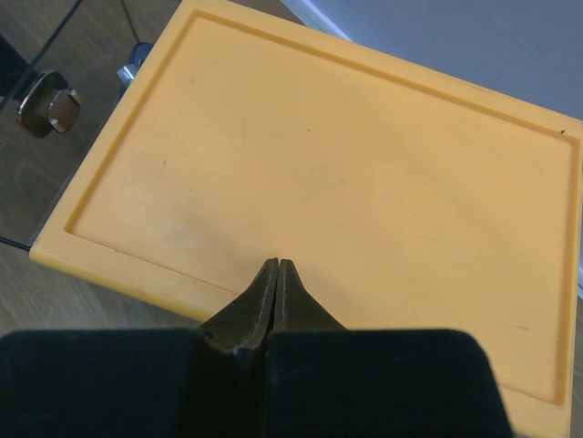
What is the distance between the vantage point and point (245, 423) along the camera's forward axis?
0.064 metres

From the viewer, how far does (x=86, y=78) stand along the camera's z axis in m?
0.341

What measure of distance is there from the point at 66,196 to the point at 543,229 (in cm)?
22.0

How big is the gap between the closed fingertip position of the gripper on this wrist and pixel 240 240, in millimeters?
22

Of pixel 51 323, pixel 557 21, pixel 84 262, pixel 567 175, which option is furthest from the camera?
pixel 51 323

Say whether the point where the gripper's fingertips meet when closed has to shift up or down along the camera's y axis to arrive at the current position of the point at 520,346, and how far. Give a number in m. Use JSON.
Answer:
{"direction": "down", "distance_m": 0.034}

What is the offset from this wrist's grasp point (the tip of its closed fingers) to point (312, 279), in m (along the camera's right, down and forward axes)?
(0.014, 0.006, 0.006)

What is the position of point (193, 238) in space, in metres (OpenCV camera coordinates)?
(-0.043, 0.008, 0.154)

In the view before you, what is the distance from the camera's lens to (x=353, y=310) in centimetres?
15.2

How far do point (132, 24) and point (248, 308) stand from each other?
0.388m

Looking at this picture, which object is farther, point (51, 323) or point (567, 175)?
point (51, 323)

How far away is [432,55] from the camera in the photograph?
0.330m

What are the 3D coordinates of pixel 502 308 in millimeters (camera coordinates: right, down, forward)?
(93, 39, 157)

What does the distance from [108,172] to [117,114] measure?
2.9 cm

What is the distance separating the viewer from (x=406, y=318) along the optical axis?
15.3 centimetres

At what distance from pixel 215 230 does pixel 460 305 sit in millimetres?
113

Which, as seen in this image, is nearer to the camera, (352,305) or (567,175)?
(352,305)

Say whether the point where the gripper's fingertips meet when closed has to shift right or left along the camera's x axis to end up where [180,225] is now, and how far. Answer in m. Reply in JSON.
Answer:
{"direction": "left", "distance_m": 0.043}

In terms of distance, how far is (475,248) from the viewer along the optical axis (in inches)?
6.52

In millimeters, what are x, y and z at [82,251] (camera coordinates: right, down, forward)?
(-87, 12, 146)

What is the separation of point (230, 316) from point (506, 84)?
1.024 feet

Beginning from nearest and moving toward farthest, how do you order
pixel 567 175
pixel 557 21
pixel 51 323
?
pixel 567 175 → pixel 557 21 → pixel 51 323

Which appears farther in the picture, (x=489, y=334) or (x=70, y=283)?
(x=70, y=283)

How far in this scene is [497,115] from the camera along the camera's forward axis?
0.624ft

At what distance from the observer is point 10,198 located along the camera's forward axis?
297 millimetres

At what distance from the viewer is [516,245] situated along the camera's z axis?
16.8cm

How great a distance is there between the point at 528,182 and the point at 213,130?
16.0cm
